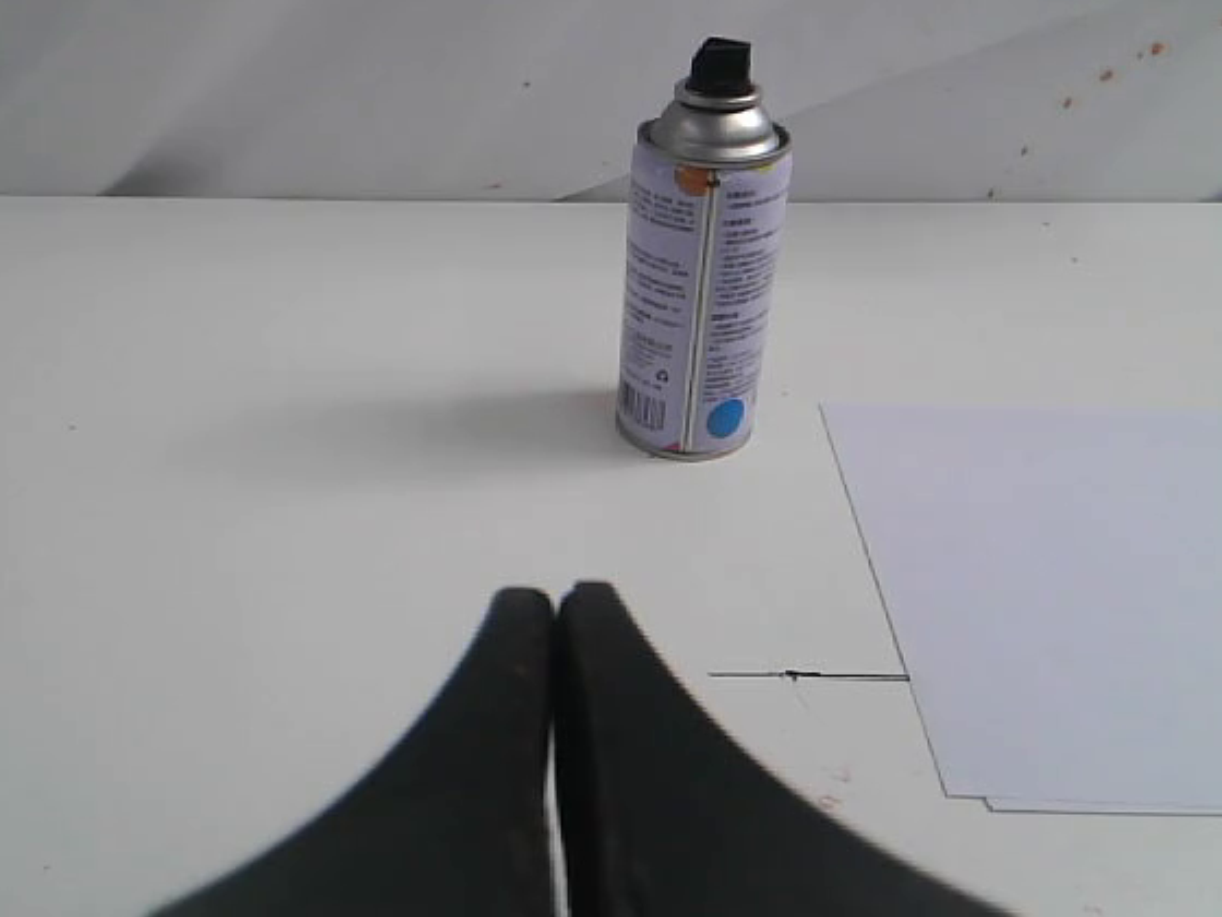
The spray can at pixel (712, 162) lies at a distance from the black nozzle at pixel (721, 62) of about 36 millimeters.
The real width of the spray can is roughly 56 millimeters.
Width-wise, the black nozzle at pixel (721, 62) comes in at 20 millimeters.
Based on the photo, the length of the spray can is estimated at 165 millimeters.
